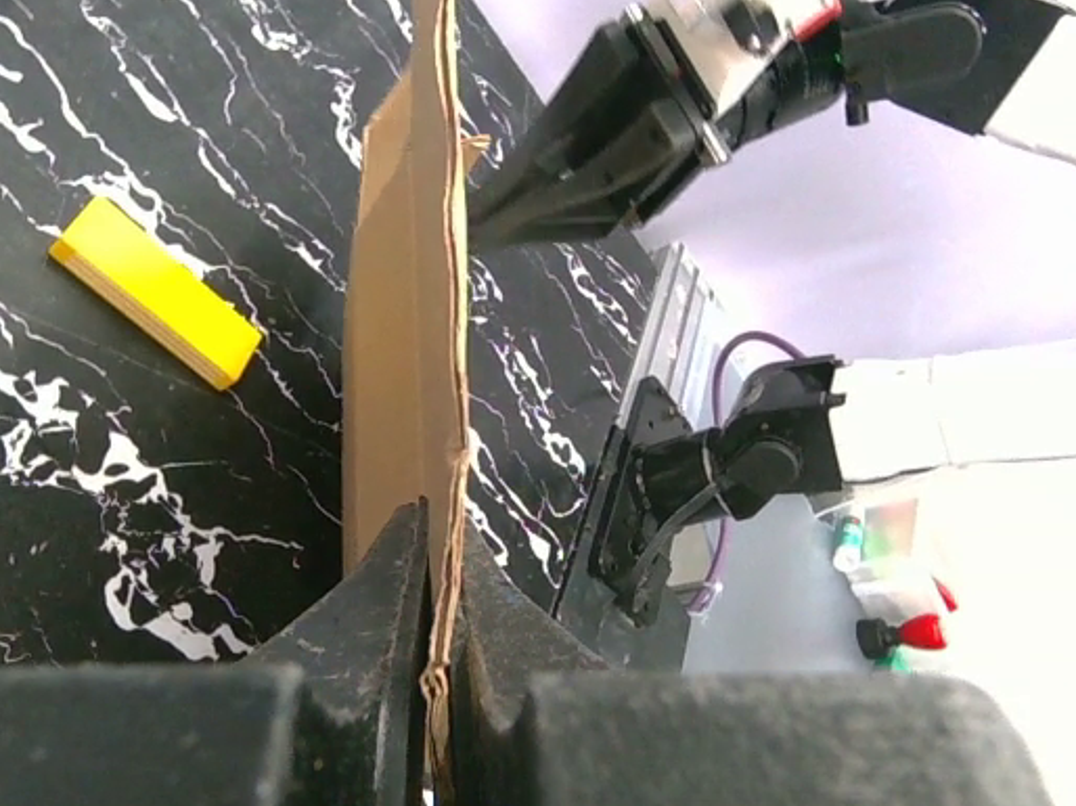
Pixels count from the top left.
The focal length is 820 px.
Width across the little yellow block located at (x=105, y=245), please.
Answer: Just about 3.0 cm.
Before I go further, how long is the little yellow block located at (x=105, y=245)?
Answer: Looks like 8.6 cm.
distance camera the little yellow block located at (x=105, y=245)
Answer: Estimated at 31.9 cm.
